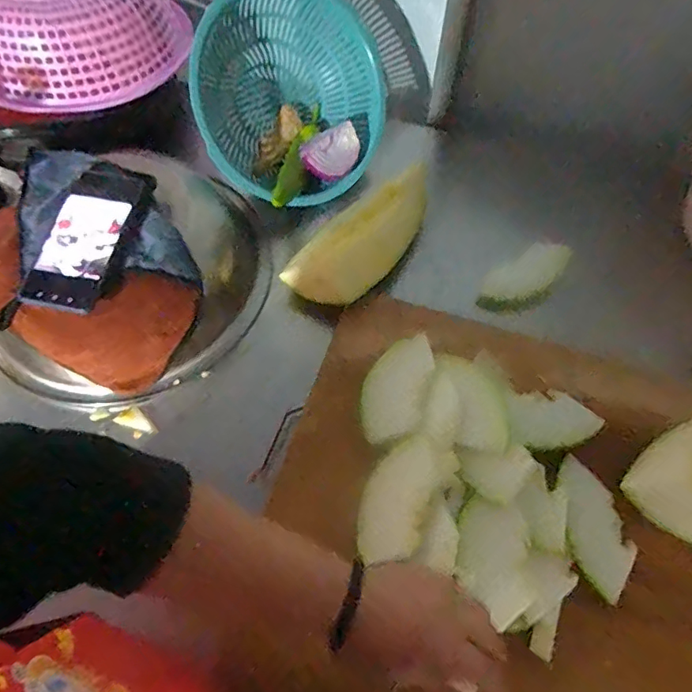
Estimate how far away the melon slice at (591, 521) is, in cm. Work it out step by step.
Edge pixels: (562, 461), (623, 590)
True span parallel to the image plane ≈ 13.8 cm
Span in pixels = √((623 - 562)² + (590 - 461)²) = 143 px
Focal length ≈ 520 px
Depth = focal length × true span / span in pixels = 520 × 13.8 / 143 = 50.2 cm
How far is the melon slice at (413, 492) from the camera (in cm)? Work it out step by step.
Edge pixels: (432, 440), (364, 564)
True span parallel to the image plane ≈ 13.9 cm
Span in pixels = √((432 - 364)² + (564 - 440)²) = 141 px
Depth = focal length × true span / span in pixels = 520 × 13.9 / 141 = 51.3 cm
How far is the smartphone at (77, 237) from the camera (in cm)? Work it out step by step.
Edge pixels: (120, 167), (54, 309)
True span parallel to the image plane ≈ 17.2 cm
Span in pixels = √((120 - 54)² + (309 - 167)²) = 157 px
Depth = focal length × true span / span in pixels = 520 × 17.2 / 157 = 57.0 cm
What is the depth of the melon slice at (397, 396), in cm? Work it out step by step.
Edge pixels: (410, 338), (378, 445)
True span parallel to the image plane ≈ 12.0 cm
Span in pixels = √((410 - 378)² + (445 - 338)²) = 112 px
Depth = focal length × true span / span in pixels = 520 × 12.0 / 112 = 55.7 cm
